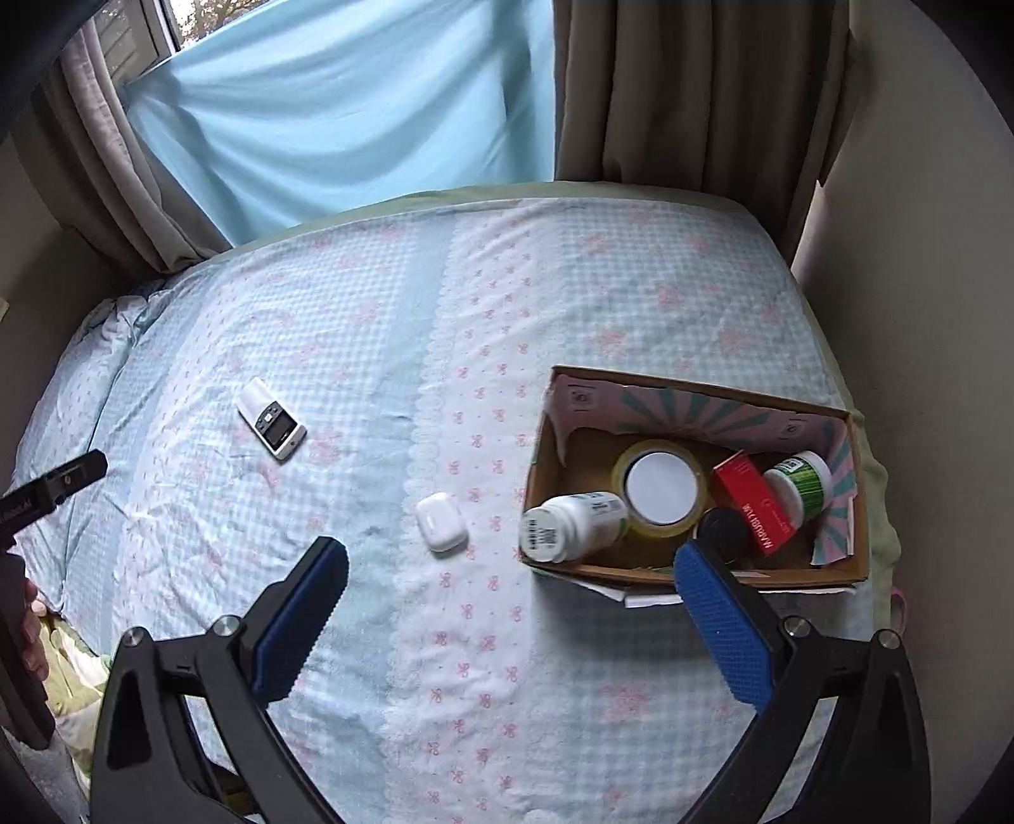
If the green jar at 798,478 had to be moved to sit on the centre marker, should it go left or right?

left

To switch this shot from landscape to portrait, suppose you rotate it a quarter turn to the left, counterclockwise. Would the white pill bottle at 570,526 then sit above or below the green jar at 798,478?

below

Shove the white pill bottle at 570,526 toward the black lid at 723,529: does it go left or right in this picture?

right

